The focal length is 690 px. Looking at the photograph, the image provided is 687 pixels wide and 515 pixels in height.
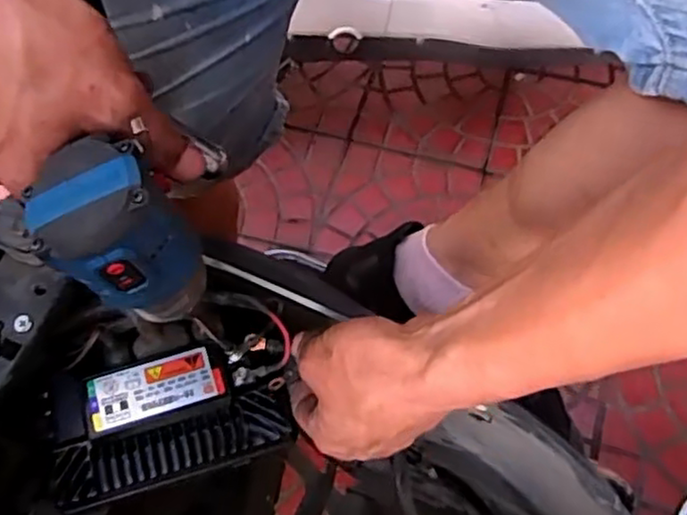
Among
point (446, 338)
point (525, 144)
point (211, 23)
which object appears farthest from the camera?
point (525, 144)

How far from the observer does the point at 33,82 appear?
0.28 metres

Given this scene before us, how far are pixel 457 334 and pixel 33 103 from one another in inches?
8.44

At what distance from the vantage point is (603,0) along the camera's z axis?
0.35 meters

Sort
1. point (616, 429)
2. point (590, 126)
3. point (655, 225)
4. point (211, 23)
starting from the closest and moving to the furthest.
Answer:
point (655, 225) → point (590, 126) → point (211, 23) → point (616, 429)

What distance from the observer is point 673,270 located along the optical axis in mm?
247

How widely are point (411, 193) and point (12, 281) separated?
931 millimetres

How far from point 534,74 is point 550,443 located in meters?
1.05

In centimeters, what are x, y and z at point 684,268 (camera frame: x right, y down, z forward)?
(11.1, 0.4, 24.4)

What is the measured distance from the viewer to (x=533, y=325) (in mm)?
290

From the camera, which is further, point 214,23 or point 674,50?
point 214,23

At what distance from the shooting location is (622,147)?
0.38 meters

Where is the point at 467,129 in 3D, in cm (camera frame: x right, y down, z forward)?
(22.4, -23.5, 132.6)

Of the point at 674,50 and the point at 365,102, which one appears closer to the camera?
the point at 674,50

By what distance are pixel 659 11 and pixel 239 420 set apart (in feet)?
1.02

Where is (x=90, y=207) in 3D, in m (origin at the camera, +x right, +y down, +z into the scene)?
(-0.104, -0.021, 0.275)

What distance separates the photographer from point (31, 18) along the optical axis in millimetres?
276

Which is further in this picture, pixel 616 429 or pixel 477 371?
pixel 616 429

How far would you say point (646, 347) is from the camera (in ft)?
0.87

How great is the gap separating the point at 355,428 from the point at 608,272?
162 millimetres

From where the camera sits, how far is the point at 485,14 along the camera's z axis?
3.325ft

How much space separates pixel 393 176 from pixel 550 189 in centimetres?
85.6

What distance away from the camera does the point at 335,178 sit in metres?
1.26
